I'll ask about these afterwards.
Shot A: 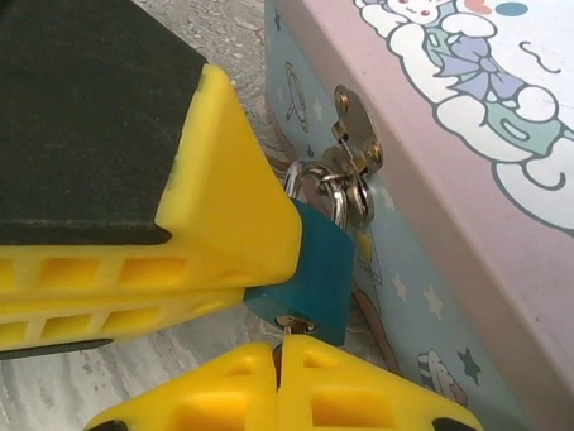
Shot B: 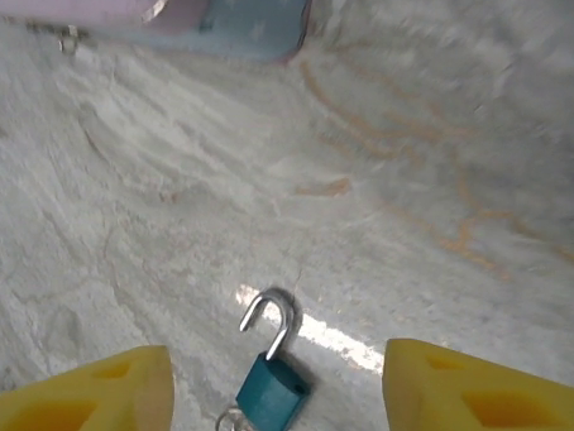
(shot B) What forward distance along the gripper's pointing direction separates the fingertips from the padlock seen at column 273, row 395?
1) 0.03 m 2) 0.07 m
2
